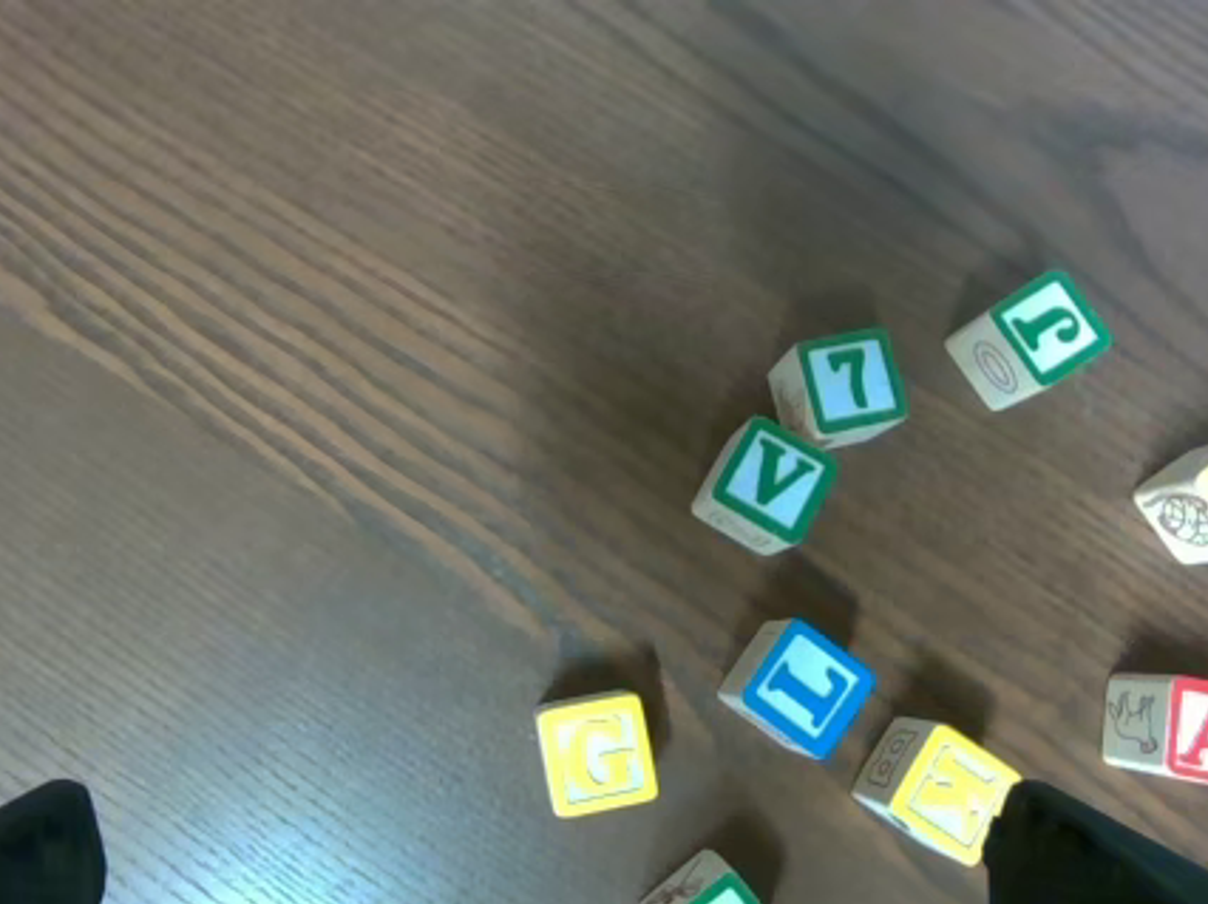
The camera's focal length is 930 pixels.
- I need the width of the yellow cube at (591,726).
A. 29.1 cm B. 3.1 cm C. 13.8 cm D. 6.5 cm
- B
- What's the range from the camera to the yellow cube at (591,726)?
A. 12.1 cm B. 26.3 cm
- B
